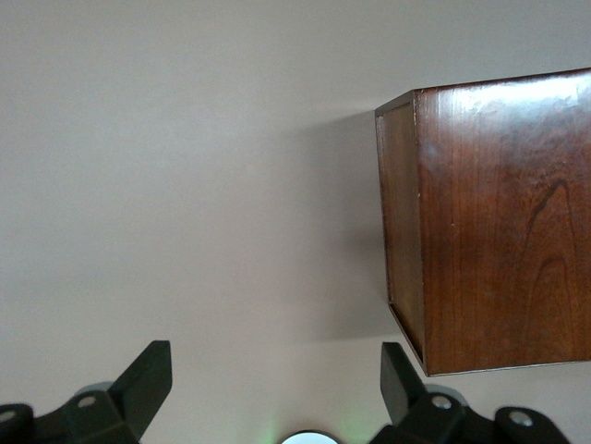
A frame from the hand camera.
For alignment with the block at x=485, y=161, how should the TCP move sideways and vertically in the tool frame? Give it in cm. Just the number. Positive means left and down. -> [-21.5, -11.3]
What's the approach-axis offset to the block from the fingertips? Give it in cm. Just the number. -> 23.8
